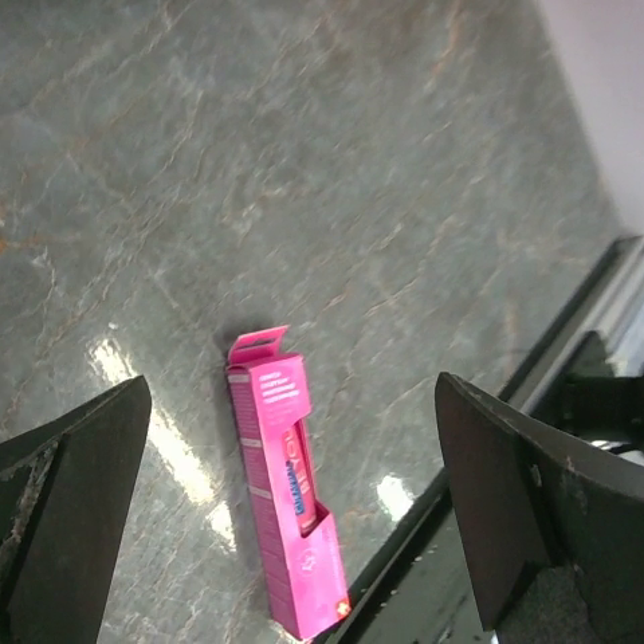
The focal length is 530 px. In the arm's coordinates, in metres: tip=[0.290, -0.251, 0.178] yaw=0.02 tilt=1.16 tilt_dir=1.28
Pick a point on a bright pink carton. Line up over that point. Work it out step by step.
Bright pink carton: at (297, 533)
Spot straight below the gripper: (123, 405)
Error right in the image ≈ 0.094 m
Error up in the image ≈ -0.072 m
Image right, in the arm's axes = (cos(yaw), sin(yaw)) = (cos(0.02), sin(0.02)) = (1.000, 0.020)
Image up, in the arm's axes = (-sin(yaw), cos(yaw)) = (-0.020, 1.000)
Move = error right × image right + error up × image up = 0.094 × (1.000, 0.020) + (-0.072) × (-0.020, 1.000) = (0.095, -0.070) m
Goal = tip + move = (0.290, -0.251) + (0.095, -0.070) = (0.385, -0.321) m
Distance to move = √(0.095² + (-0.070)²) = 0.118 m
Already lined up (within 0.02 m)? 0.118 ≥ 0.02, so no
